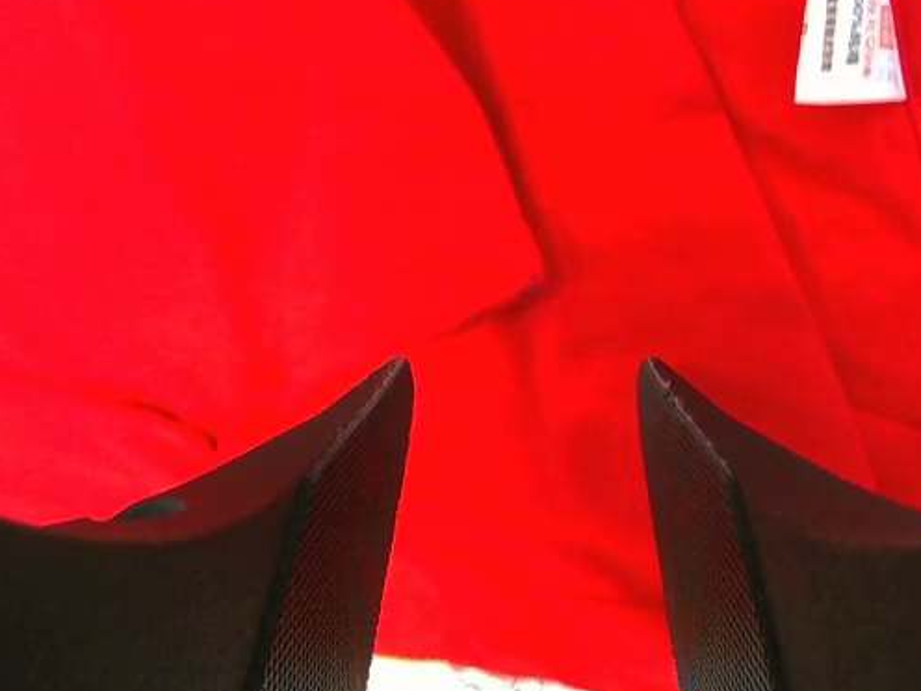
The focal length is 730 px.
The left/right gap between the gripper fingers and the red t-shirt @ <283, 132> measures 2.6 inches to the left.
The approach depth from the fingertips to the red t-shirt @ <283, 132> is about 3.0 inches.
Relative to the gripper, the white label @ <849, 60> is on the right.
